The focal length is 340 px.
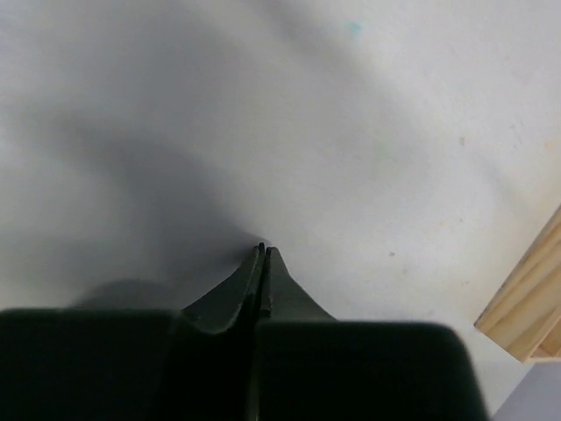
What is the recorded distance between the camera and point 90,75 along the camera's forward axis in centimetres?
9.3

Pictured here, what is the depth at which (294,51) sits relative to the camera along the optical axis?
4.68 inches

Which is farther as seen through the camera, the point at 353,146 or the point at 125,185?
the point at 353,146

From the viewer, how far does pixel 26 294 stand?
0.110m

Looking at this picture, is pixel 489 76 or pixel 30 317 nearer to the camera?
pixel 30 317

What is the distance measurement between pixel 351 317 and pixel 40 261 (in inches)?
6.74

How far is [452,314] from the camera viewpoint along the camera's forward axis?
0.991 ft

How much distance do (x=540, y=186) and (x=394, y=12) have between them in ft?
0.735

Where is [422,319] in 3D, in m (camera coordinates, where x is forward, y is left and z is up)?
(0.274, -0.115, -0.086)

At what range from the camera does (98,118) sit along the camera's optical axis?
9.8 centimetres

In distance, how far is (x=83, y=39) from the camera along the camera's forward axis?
0.290 ft

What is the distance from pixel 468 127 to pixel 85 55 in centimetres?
18.6

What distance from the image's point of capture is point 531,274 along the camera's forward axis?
31.8 centimetres

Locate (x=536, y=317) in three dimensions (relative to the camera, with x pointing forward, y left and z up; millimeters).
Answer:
(307, -233, -95)

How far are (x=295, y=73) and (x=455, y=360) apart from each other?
0.112 metres

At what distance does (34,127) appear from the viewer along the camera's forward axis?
0.300ft

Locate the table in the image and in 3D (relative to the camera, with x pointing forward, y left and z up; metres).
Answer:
(351, 132), at (0.148, -0.031, 0.035)

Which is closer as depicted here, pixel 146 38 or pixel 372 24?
pixel 146 38
